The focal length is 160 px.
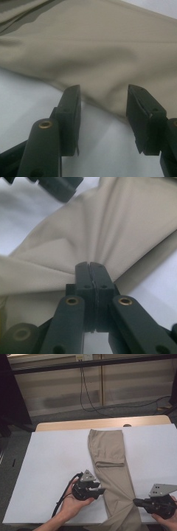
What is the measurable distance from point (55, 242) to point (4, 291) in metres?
0.070

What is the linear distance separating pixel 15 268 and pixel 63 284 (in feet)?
0.187

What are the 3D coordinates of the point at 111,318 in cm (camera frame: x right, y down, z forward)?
(1.1, 2.5, 7.8)

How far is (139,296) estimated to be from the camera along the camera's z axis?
0.437 ft

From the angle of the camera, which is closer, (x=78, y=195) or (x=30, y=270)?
(x=30, y=270)

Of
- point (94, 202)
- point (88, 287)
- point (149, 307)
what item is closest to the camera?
point (88, 287)

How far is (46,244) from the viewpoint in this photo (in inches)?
6.67

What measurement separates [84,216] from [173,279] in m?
0.114

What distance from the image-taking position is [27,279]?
0.140m

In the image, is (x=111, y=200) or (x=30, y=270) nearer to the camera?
(x=30, y=270)

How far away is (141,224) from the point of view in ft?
0.581

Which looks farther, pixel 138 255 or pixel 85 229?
pixel 85 229

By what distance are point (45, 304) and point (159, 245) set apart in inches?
4.81

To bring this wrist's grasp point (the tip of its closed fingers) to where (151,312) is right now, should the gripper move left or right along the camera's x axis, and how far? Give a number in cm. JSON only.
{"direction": "right", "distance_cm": 5.1}

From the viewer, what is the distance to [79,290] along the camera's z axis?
0.077 m

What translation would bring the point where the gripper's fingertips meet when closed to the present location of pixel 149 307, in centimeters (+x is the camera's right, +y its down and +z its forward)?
(5.0, 2.8, 2.2)

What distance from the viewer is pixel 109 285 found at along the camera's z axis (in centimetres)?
8.0

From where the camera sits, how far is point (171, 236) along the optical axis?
17.1 centimetres

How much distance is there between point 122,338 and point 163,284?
0.096 meters

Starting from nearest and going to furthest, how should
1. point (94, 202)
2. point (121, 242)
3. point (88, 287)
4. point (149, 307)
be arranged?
point (88, 287) → point (149, 307) → point (121, 242) → point (94, 202)

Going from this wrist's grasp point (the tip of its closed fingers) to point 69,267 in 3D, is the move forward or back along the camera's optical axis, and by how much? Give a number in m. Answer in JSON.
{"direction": "forward", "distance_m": 0.034}

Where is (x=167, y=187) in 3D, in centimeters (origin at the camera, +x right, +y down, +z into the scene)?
(10.2, -10.1, 21.5)

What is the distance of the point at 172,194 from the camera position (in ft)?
0.677

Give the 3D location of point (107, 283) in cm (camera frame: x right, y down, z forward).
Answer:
(0.9, 0.9, 8.2)

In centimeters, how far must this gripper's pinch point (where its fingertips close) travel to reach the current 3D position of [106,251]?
4.5

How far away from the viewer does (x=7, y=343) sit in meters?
0.048

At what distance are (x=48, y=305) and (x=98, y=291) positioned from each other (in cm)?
6.9
